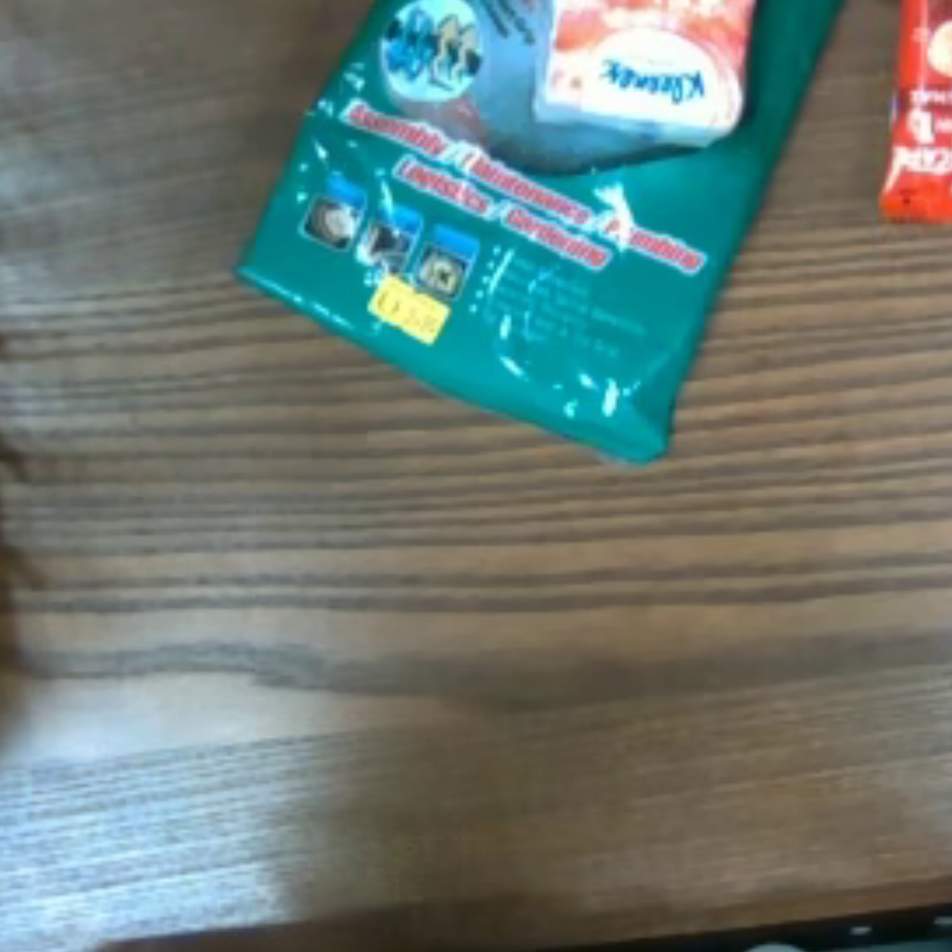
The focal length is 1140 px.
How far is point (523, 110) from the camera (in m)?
0.323
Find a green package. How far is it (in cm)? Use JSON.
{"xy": [505, 243], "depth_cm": 33.3}
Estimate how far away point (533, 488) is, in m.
0.364
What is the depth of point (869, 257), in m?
0.356
